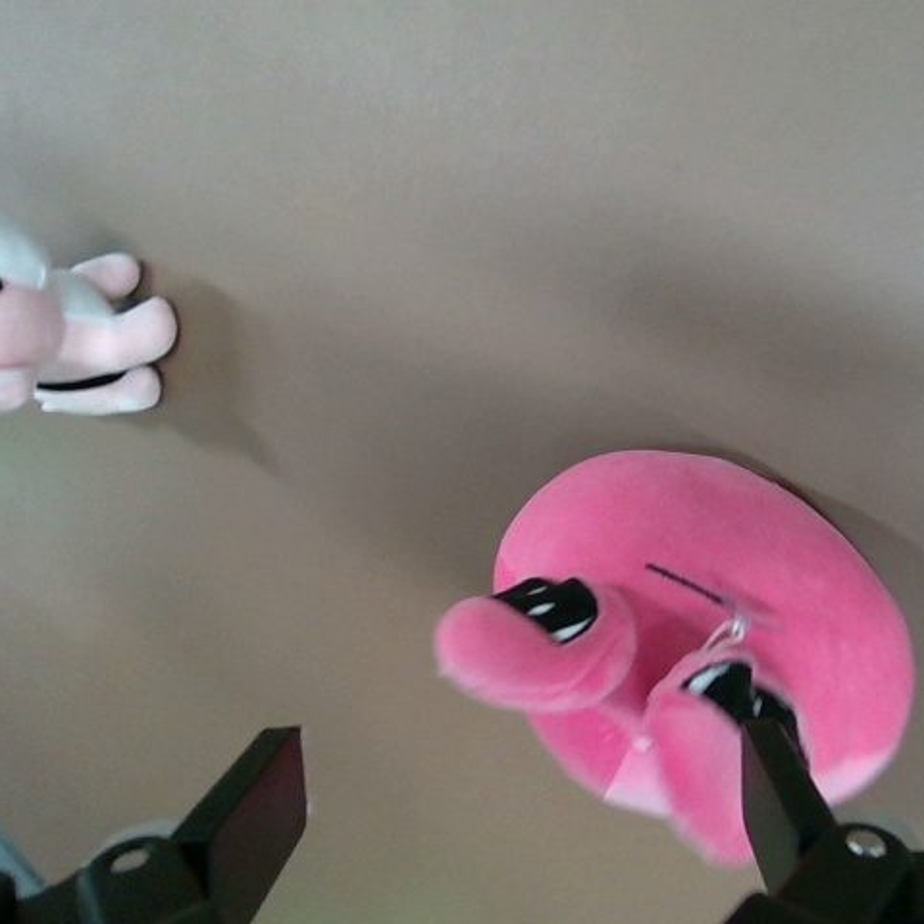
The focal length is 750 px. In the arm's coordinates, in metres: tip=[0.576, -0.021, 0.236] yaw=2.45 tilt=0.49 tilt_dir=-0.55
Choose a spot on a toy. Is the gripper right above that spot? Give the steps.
Toy: pixel (676, 601)
Spot straight below the gripper: (679, 589)
Offset right in the picture ≈ 0.000 m
Offset up in the picture ≈ -0.004 m
Picture right, in the arm's axes = (cos(yaw), sin(yaw)) = (cos(2.45), sin(2.45)) = (-0.770, 0.638)
Picture up, in the arm's axes = (-sin(yaw), cos(yaw)) = (-0.638, -0.770)
Move = offset right · picture right + offset up · picture up = 0.000 · (-0.770, 0.638) + (-0.004) · (-0.638, -0.770) = (0.003, 0.003) m
Goal = tip + move = (0.576, -0.021) + (0.003, 0.003) = (0.579, -0.018) m
Distance to move = √(0.003² + 0.003²) = 0.004 m
Lined up (within 0.02 m)? 0.004 < 0.02, so yes
